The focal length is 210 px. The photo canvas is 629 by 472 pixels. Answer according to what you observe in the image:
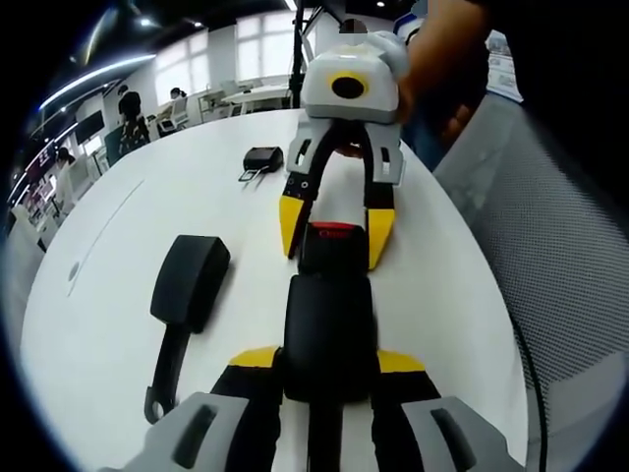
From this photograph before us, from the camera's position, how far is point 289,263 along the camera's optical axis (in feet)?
0.557

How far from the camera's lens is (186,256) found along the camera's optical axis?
13.5 cm

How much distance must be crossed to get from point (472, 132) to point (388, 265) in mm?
264

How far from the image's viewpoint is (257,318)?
0.452 ft

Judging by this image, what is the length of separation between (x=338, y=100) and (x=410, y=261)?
0.486ft

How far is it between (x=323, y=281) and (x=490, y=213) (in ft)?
0.784

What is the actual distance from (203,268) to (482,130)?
14.91 inches

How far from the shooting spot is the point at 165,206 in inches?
8.97

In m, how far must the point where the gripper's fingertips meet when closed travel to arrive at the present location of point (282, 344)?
0.034

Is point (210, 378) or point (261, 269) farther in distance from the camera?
point (261, 269)

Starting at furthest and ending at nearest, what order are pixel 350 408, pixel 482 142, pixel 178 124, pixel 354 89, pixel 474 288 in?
pixel 178 124 → pixel 482 142 → pixel 474 288 → pixel 354 89 → pixel 350 408

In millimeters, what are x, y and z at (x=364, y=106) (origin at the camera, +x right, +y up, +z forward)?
(31, 115, 133)

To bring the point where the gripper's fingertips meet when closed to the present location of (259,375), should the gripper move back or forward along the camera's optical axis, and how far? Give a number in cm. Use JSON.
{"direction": "back", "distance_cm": 3.9}

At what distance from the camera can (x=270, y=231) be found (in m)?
0.193

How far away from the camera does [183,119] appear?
2576mm

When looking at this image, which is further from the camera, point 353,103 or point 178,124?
point 178,124

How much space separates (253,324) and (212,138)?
0.507m

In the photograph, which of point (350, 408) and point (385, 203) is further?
point (385, 203)

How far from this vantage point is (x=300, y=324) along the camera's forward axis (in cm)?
10.5

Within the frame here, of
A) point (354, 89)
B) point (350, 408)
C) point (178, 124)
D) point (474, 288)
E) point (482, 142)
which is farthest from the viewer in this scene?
point (178, 124)

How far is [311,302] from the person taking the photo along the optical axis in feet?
0.366

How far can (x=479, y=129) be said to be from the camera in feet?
0.675

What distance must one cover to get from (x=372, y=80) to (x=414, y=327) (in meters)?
0.185

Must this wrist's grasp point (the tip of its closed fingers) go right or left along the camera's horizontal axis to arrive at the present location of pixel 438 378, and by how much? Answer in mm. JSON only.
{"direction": "right", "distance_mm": 74}

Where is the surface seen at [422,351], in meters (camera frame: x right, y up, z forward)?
(0.067, -0.069, 0.122)

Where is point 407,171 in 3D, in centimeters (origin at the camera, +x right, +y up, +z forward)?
(12.4, 12.2, 28.0)

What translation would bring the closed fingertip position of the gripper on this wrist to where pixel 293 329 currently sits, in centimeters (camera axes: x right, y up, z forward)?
(-2.0, 1.8, -1.1)
